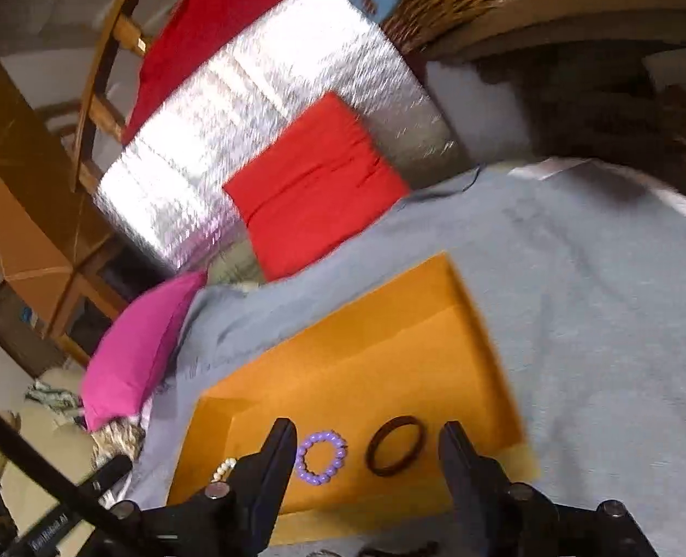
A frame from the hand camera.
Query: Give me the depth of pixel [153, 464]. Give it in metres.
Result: ~0.495 metres
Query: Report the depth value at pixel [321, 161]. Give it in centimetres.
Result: ~77.7 centimetres
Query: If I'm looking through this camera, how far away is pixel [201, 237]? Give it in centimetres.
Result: ~101.6 centimetres
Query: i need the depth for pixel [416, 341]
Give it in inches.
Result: ~12.5 inches
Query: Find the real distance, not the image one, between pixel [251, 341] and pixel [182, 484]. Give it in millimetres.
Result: ~300 millimetres
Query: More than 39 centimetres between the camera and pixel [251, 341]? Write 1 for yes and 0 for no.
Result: 1
